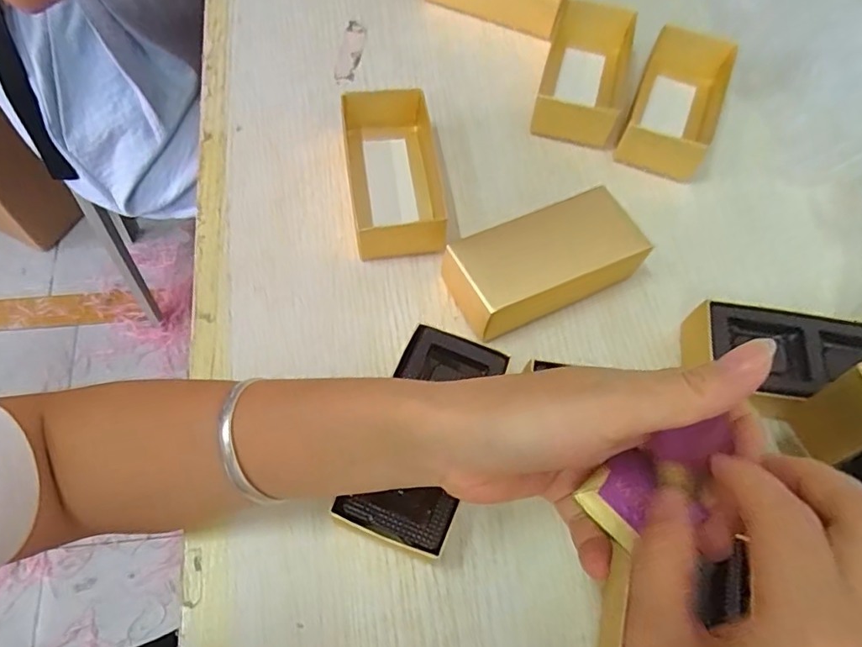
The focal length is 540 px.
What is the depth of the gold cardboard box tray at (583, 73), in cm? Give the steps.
Edge pixels: (607, 4), (573, 144)
Actual span ≈ 10.8 cm
Span in pixels = √((607 - 573)² + (144 - 4)²) = 144 px
Distance from the camera = focal length · actual span / span in pixels = 540 · 10.8 / 144 = 40.5 cm
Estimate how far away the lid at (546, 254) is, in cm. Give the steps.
Edge pixels: (453, 301), (634, 221)
Actual span ≈ 12.1 cm
Span in pixels = √((634 - 453)² + (301 - 221)²) = 198 px
Distance from the camera = focal length · actual span / span in pixels = 540 · 12.1 / 198 = 33.0 cm
